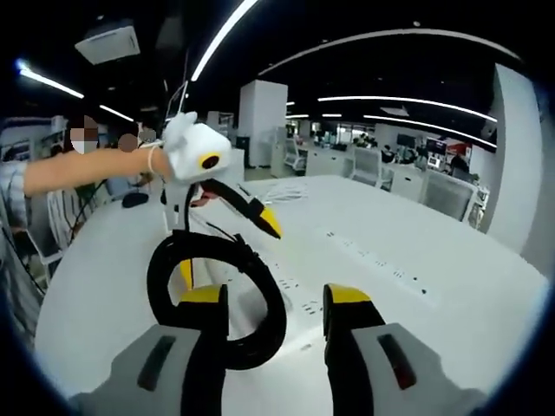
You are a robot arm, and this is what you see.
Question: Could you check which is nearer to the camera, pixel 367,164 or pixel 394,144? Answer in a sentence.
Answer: In the comparison between pixel 367,164 and pixel 394,144, the closer to the camera is pixel 367,164.

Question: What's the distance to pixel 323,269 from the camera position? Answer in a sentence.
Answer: Pixel 323,269 appears at a camera distance of 28.0 cm.

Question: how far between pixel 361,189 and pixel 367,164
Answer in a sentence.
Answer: The vector from pixel 361,189 to pixel 367,164 has a length of 155.4 cm.

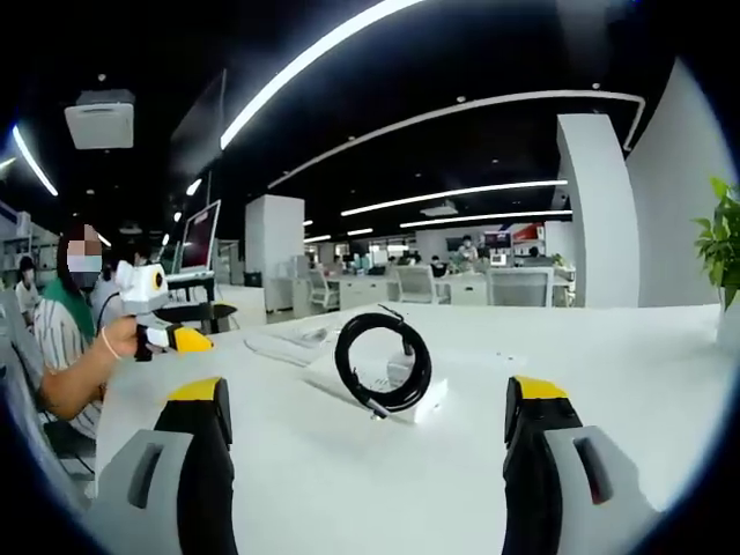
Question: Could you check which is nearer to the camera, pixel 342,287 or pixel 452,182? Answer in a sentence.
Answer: In the comparison between pixel 342,287 and pixel 452,182, the closer to the camera is pixel 342,287.

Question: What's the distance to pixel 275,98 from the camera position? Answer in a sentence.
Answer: Pixel 275,98 appears at a camera distance of 202.8 cm.

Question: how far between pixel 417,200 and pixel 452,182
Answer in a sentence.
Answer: The vector from pixel 417,200 to pixel 452,182 has a length of 84.5 cm.

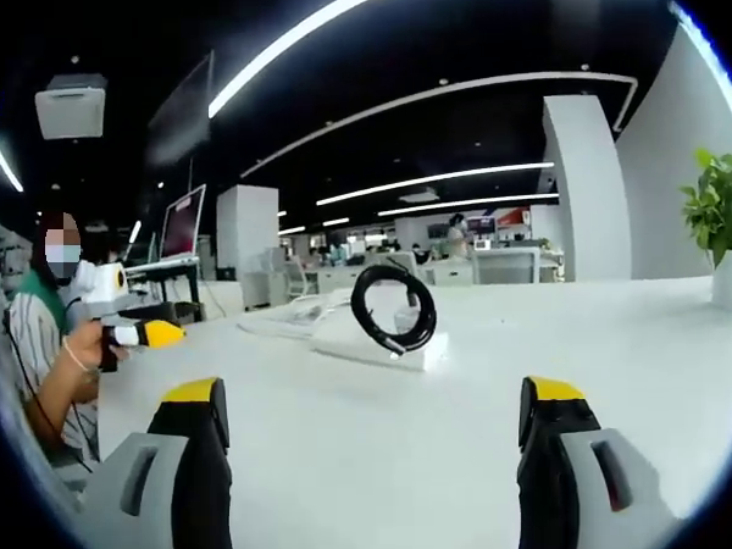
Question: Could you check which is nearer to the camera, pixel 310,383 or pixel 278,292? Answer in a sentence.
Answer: In the comparison between pixel 310,383 and pixel 278,292, the closer to the camera is pixel 310,383.

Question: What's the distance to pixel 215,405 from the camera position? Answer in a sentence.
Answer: Pixel 215,405 appears at a camera distance of 7.9 cm.

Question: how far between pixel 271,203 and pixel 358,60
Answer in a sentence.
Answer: The vector from pixel 271,203 to pixel 358,60 has a length of 342.2 cm.

